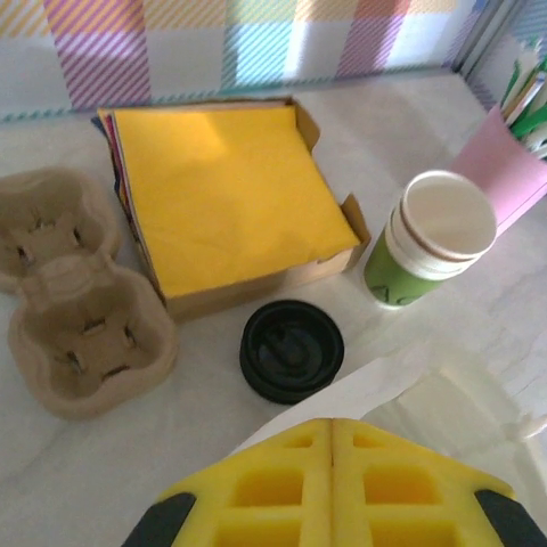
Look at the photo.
- If this picture were projected onto a screen, which side would the pink cup be on for the audience in front: left or right?
- right
- Suppose I mirror this picture across its horizontal axis. Would the pink cup then appear on the left or right?
- right
